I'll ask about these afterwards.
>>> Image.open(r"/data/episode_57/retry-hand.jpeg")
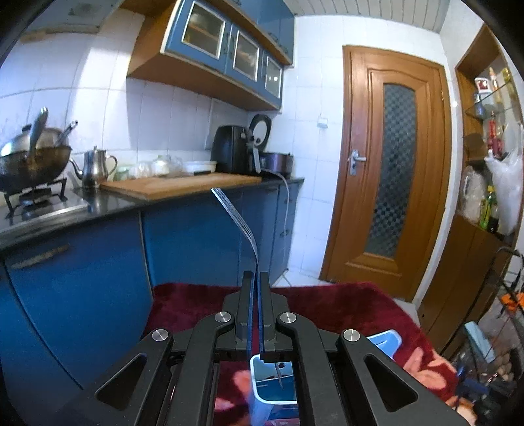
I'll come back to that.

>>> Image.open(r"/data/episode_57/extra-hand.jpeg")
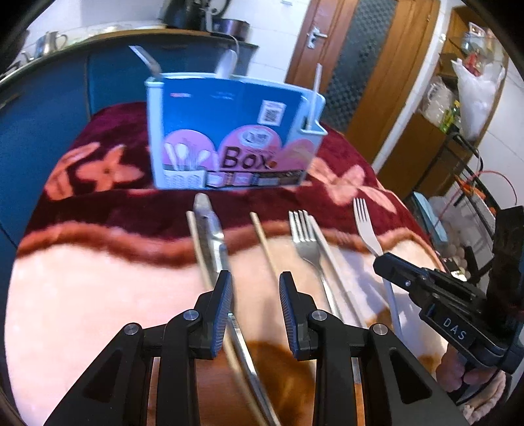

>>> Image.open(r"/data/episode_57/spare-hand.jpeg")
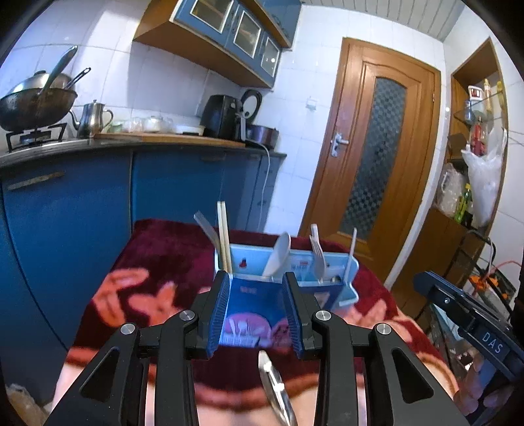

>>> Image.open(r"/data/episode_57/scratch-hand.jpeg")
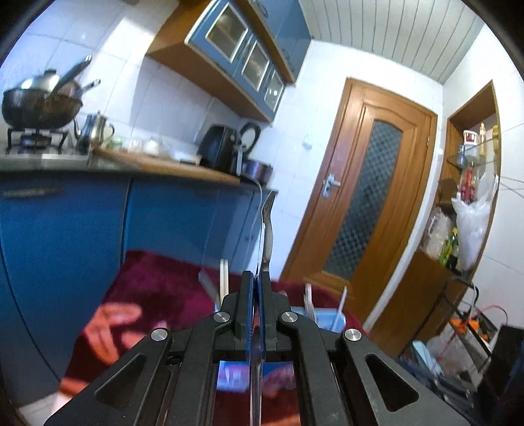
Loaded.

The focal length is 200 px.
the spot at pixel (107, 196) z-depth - 15.7 inches
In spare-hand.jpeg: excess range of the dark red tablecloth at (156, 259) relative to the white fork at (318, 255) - 4.0 inches
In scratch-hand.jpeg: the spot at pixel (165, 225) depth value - 25.3 inches
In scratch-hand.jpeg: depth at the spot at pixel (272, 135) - 61.1 inches
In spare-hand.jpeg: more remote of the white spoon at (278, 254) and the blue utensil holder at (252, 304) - the white spoon
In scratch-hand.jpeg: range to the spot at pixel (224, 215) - 40.0 inches
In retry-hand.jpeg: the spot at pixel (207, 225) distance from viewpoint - 26.7 inches
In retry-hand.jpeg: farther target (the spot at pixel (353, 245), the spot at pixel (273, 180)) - the spot at pixel (353, 245)
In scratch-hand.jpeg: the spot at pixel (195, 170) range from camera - 26.6 inches
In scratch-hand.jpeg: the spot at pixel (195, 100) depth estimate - 42.7 inches
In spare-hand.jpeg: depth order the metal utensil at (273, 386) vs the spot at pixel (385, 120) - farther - the spot at pixel (385, 120)
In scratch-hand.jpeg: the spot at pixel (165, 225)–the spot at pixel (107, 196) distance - 10.3 inches
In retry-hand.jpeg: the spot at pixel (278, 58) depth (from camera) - 44.9 inches
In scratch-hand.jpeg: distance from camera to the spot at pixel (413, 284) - 39.7 inches
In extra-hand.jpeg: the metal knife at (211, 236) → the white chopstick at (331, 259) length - 4.4 inches
